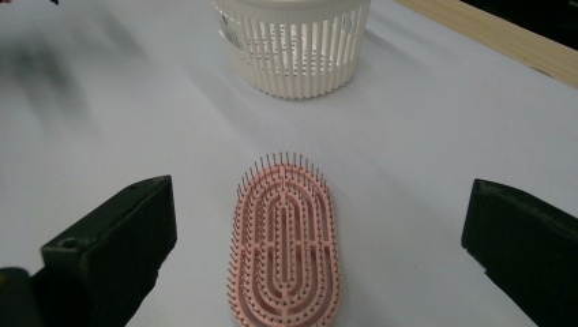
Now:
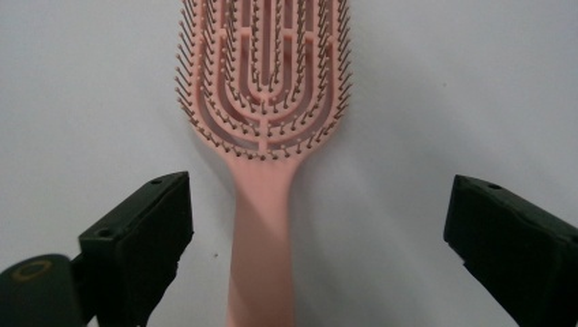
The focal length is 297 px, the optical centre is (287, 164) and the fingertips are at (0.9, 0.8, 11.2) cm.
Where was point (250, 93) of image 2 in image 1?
[274, 289]
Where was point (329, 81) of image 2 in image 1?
[328, 274]
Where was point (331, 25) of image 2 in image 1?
[327, 234]
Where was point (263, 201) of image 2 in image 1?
out of view
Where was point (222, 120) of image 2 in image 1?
[256, 311]
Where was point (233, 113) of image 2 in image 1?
[264, 305]
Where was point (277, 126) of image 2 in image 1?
[294, 313]
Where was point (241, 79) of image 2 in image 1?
[268, 279]
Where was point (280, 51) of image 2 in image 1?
[293, 256]
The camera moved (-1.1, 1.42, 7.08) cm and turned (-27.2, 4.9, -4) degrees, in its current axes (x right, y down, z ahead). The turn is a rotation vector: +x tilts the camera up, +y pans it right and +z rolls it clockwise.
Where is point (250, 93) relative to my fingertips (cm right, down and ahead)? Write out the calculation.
In image 1: (274, 289)
Lens distortion: small
Corrected for the turn = (274, 289) rotated by (27.2, -4.9, 4) degrees = (247, 140)
Parallax in y = 140 − 93 = 47 px
Pixels from centre = 140 − 164 = -24 px
Depth = (focal length × move down − pixels from centre × move ahead) ÷ parallax = (297 × 1.42 − (-24) × 7.08) ÷ 47 = (421.74 − (-169.92)) ÷ 47 = 591.66 ÷ 47 = 12.6 cm
Right of the camera = (x − centre x) × depth ÷ focal length = (250 − 287) × 12.6 ÷ 297 = -1.6 cm
Down from the camera = (y − centre y) × depth ÷ focal length = (93 − 164) × 12.6 ÷ 297 = -3.0 cm
From the fingertips = (right, down, depth) − fingertips = (-1.6, -3.0, 12.6) − (0.9, 0.8, 11.2) = (-2.5, -3.8, 1.4) cm
Is that point where the fingertips would close? no
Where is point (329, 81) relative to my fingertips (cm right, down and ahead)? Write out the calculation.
In image 1: (328, 274)
Lens distortion: small
Corrected for the turn = (328, 274) rotated by (27.2, -4.9, 4) degrees = (298, 129)
Parallax in y = 129 − 81 = 48 px
Pixels from centre = 129 − 164 = -35 px
Depth = (focal length × move down − pixels from centre × move ahead) ÷ parallax = (297 × 1.42 − (-35) × 7.08) ÷ 48 = (421.74 − (-247.8)) ÷ 48 = 669.54 ÷ 48 = 13.9 cm
Right of the camera = (x − centre x) × depth ÷ focal length = (329 − 287) × 13.9 ÷ 297 = 2.0 cm
Down from the camera = (y − centre y) × depth ÷ focal length = (81 − 164) × 13.9 ÷ 297 = -3.9 cm
From the fingertips = (right, down, depth) − fingertips = (2.0, -3.9, 13.9) − (0.9, 0.8, 11.2) = (1.1, -4.7, 2.7) cm
Is that point where the fingertips would close? no
